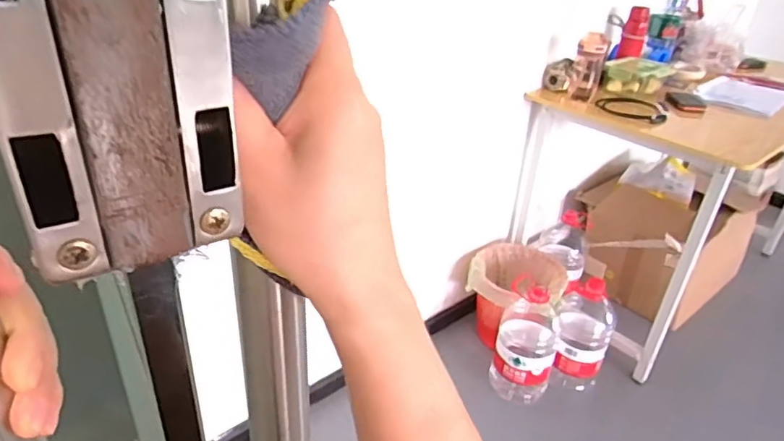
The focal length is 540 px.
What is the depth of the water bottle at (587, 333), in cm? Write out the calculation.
Edge pixels: (590, 276), (582, 390)
True size ≈ 32.9 cm
Apparent size = √((590 − 582)² + (390 − 276)²) = 114 px
Depth = focal length × true size ÷ apparent size = 540 × 32.9 ÷ 114 = 155.8 cm
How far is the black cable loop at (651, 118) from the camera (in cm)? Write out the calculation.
Edge pixels: (595, 102), (667, 117)
True size ≈ 21.2 cm
Apparent size = √((667 − 595)² + (117 − 102)²) = 74 px
Depth = focal length × true size ÷ apparent size = 540 × 21.2 ÷ 74 = 154.7 cm
